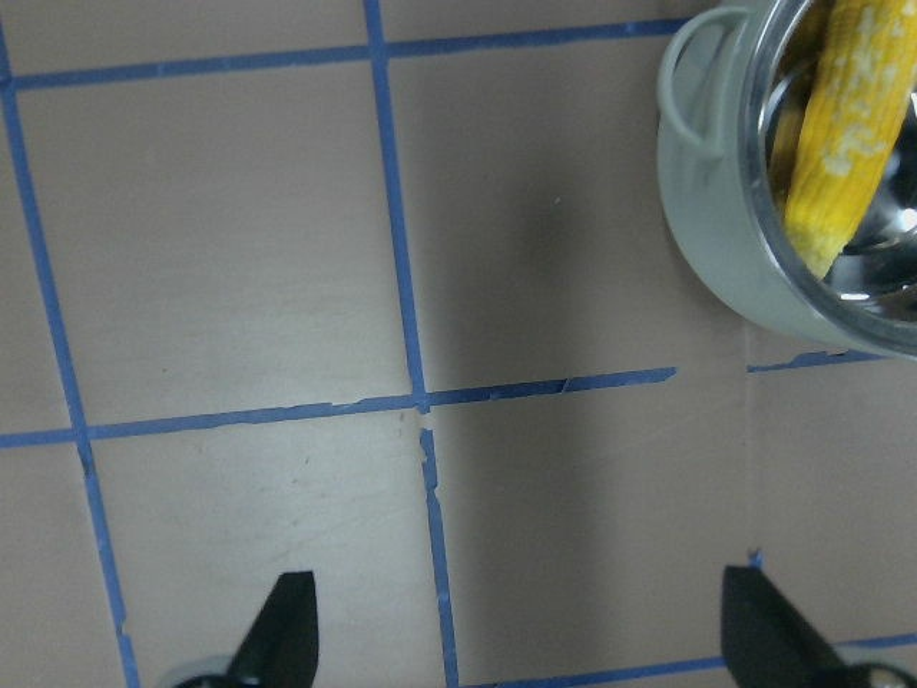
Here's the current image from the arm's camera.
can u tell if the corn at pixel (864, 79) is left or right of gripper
Right.

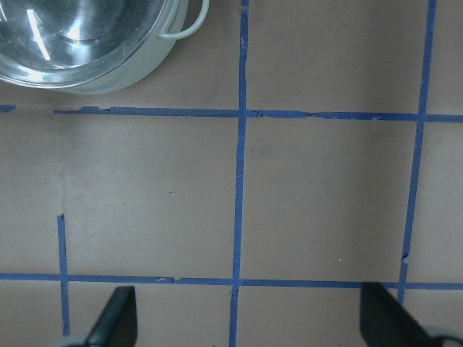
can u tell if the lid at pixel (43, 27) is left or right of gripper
Left.

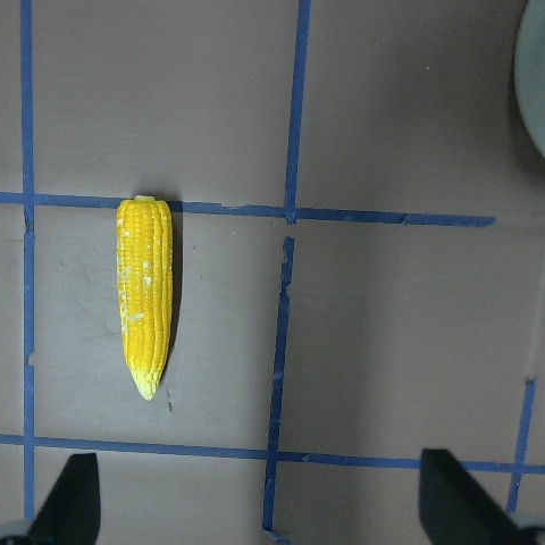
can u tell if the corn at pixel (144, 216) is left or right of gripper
Left.

